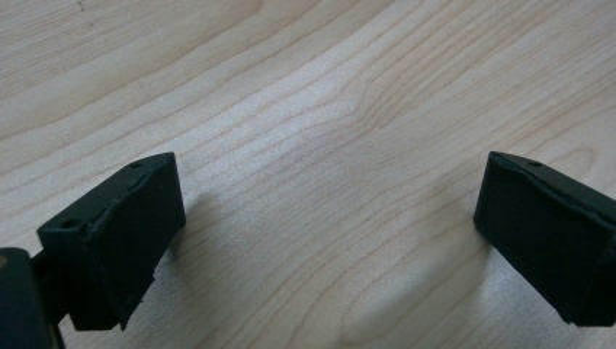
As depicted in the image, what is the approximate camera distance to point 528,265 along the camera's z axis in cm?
7.0

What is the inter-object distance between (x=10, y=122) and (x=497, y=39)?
0.619 ft

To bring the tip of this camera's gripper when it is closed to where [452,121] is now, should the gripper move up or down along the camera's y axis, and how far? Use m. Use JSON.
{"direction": "up", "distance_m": 0.021}

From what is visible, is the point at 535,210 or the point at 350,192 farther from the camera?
the point at 350,192

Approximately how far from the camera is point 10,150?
107 mm

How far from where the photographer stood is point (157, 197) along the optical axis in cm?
7.7

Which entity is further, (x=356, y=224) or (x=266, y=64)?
(x=266, y=64)

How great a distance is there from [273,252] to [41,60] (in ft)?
0.39

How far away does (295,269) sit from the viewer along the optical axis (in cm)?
9.4

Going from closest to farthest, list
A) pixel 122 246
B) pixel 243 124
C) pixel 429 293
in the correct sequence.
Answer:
pixel 122 246 → pixel 429 293 → pixel 243 124

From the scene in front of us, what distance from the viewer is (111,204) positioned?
6.2cm

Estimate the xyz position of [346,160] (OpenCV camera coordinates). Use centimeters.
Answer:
(1.3, -0.5, 10.8)

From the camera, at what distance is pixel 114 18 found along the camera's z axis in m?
0.13

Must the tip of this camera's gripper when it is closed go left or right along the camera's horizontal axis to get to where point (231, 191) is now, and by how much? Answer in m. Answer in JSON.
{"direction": "left", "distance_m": 0.035}

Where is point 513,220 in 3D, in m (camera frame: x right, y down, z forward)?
(0.048, 0.011, 0.073)

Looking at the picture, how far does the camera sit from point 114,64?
0.12 metres

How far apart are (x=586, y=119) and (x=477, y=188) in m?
0.05

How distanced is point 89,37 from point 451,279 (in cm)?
16.1

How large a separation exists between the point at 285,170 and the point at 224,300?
1.72 inches

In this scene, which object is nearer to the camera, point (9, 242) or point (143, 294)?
point (143, 294)

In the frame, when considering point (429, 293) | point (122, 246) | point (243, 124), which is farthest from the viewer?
point (243, 124)

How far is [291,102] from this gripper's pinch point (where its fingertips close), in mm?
33

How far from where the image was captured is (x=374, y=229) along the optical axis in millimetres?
99

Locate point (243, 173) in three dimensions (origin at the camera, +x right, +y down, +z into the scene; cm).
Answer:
(-2.2, 0.0, 10.5)

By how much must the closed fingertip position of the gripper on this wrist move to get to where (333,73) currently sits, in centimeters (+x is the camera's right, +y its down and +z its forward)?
(0.0, -4.1, 1.0)

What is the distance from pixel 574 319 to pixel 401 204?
0.05 metres

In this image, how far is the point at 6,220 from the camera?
0.10 metres
